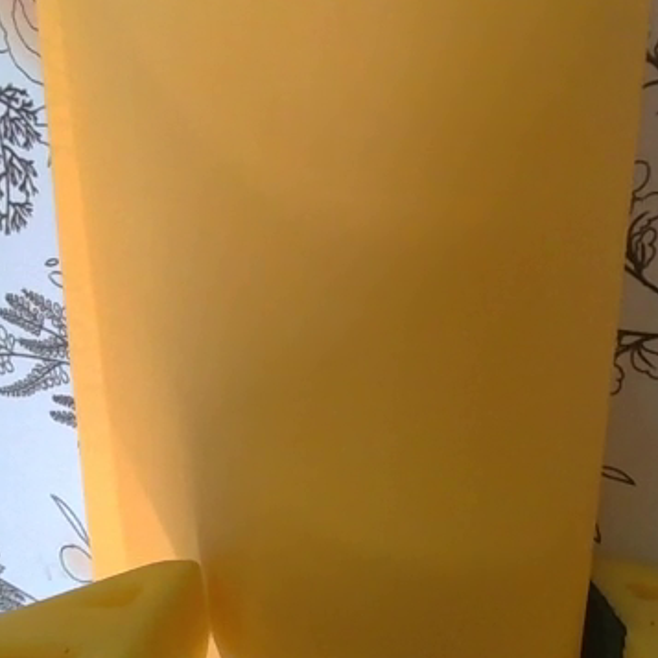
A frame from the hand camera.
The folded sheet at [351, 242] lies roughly 4.7 cm from the fingertips.
